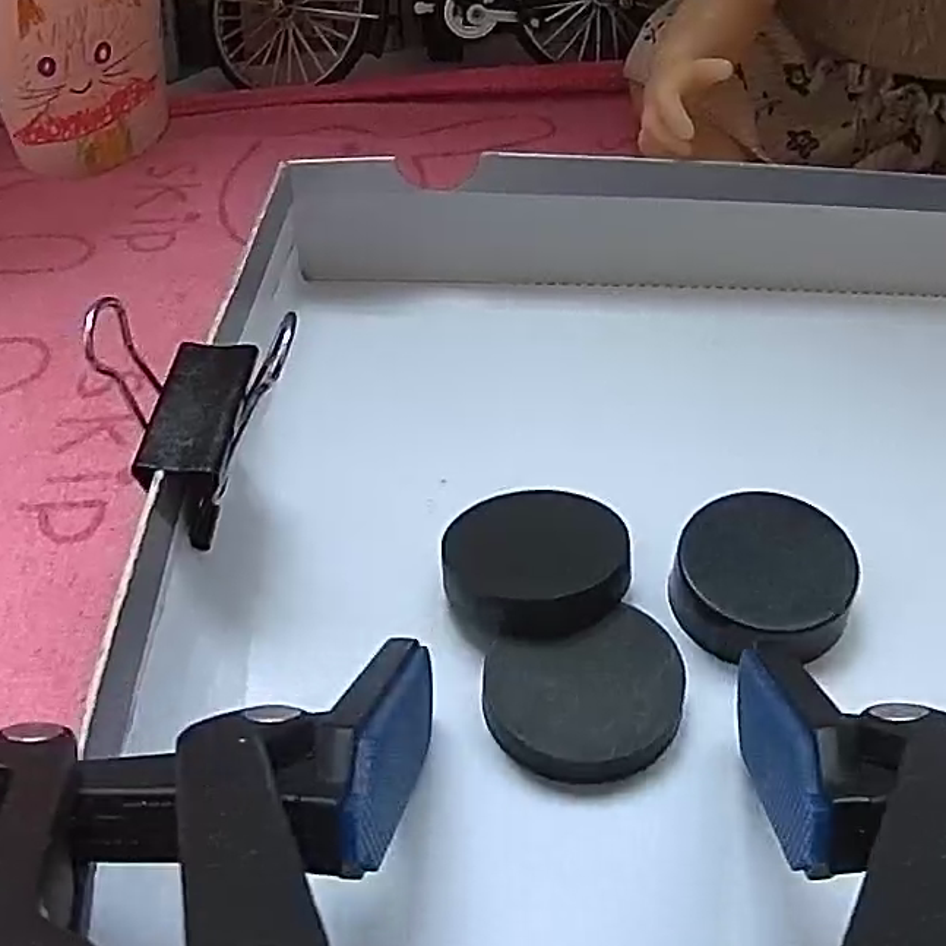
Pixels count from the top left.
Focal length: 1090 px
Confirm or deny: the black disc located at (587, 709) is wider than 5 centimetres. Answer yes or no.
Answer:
no
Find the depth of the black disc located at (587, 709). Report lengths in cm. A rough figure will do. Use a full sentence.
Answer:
The distance from the camera to the black disc located at (587, 709) is 17 centimetres.
